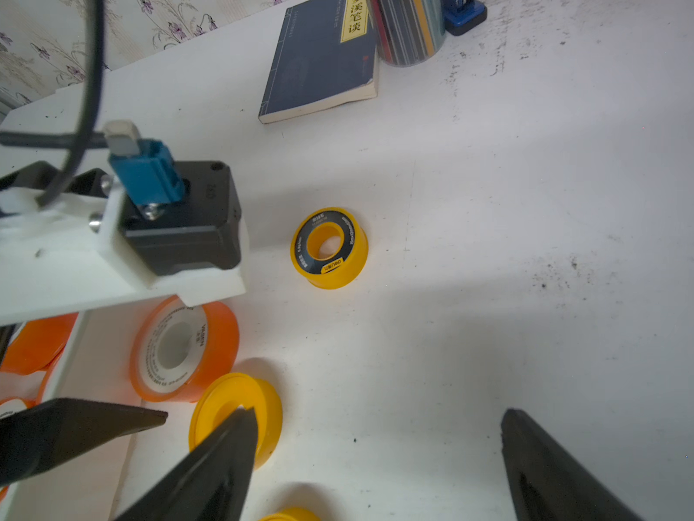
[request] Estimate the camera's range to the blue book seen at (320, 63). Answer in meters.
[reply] 0.316 m
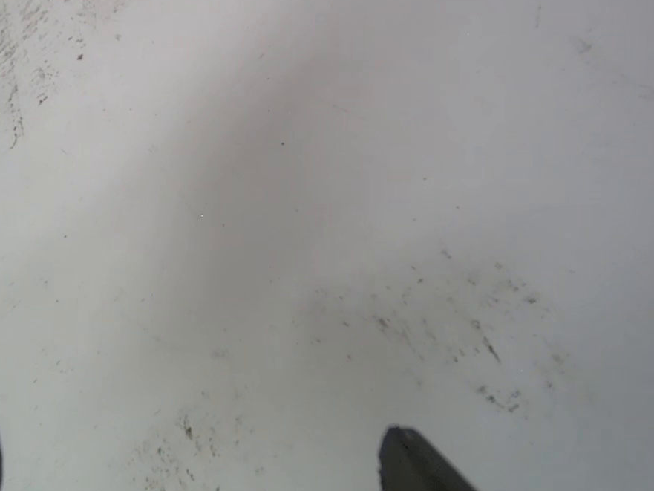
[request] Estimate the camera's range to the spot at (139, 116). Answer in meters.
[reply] 0.225 m
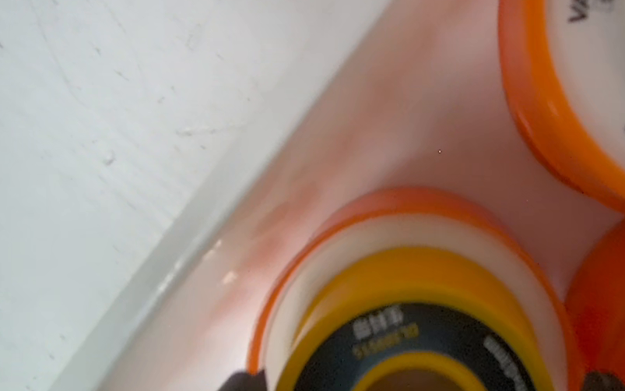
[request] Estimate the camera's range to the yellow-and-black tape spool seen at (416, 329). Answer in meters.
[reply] 0.084 m
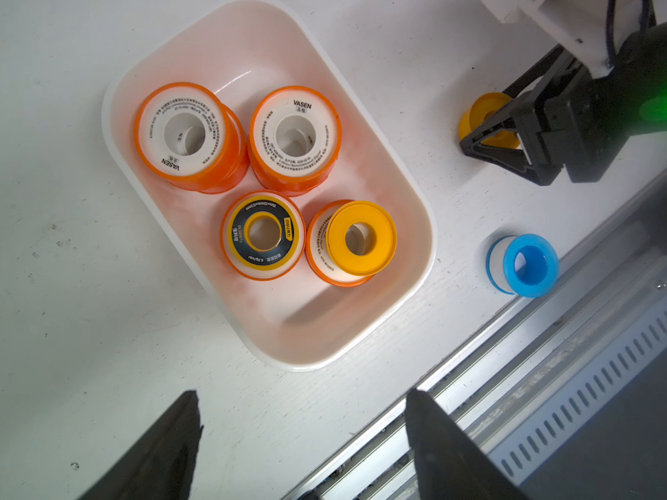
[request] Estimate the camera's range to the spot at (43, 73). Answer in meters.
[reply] 0.231 m
